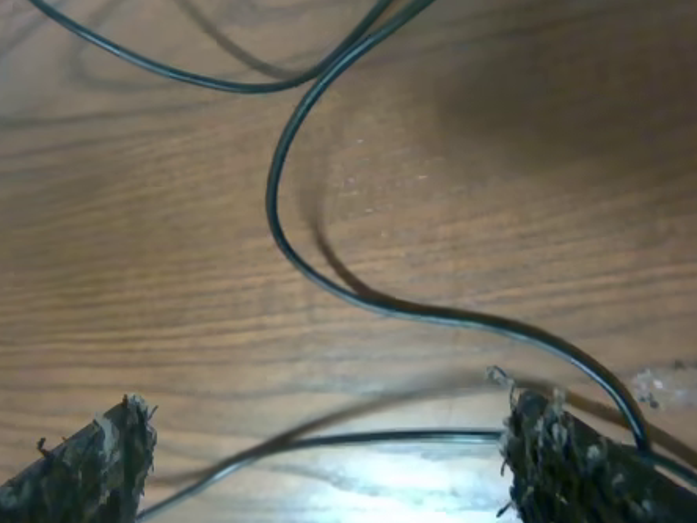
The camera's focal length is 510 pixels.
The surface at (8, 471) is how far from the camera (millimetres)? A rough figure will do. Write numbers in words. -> two hundred eighty-six millimetres
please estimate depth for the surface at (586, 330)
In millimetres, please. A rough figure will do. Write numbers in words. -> two hundred eight millimetres
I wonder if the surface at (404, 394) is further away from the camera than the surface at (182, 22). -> nope
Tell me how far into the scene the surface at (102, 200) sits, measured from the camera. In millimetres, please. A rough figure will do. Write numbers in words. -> two hundred seventy-four millimetres
